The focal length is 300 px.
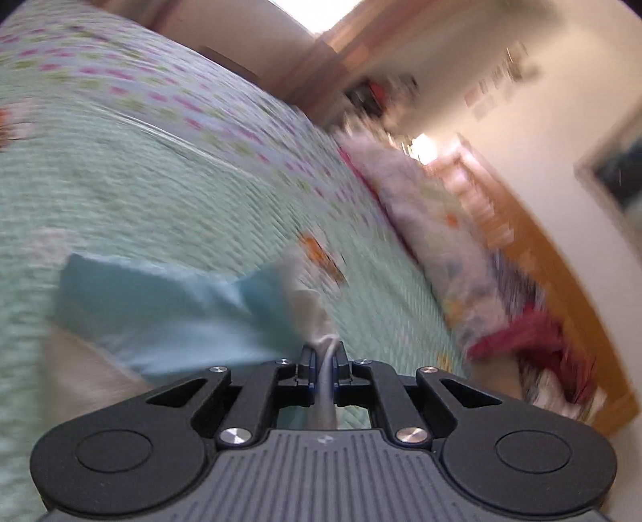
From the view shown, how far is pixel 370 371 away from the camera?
0.101 meters

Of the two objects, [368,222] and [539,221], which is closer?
[368,222]

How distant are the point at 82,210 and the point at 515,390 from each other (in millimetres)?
926

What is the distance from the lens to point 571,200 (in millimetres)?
1123

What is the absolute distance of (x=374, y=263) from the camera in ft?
2.307

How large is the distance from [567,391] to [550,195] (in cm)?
107.2

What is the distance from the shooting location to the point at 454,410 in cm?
7.0

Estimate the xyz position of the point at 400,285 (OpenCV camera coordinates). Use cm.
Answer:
(18.8, 1.6, 74.1)

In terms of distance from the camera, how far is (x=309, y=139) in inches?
40.86

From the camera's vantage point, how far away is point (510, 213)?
1.256m

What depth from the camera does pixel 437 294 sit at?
2.845 feet

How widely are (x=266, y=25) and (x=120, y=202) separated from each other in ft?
6.286

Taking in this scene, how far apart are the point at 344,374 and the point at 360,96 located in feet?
6.892

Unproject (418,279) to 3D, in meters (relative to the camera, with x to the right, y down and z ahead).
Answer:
(0.281, 0.001, 0.884)

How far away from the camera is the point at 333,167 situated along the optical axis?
1.003 meters

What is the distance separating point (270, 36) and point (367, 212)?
1.542 m

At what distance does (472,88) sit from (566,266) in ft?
4.538

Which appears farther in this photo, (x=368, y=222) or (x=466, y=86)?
(x=466, y=86)

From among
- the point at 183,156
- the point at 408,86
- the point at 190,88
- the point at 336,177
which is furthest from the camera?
the point at 408,86

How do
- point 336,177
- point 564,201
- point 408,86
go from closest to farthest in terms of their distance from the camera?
point 336,177 < point 564,201 < point 408,86

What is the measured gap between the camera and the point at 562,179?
1.163 m

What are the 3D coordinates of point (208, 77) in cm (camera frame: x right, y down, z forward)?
(-37.2, -63.6, 73.6)

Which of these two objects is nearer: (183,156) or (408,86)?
(183,156)
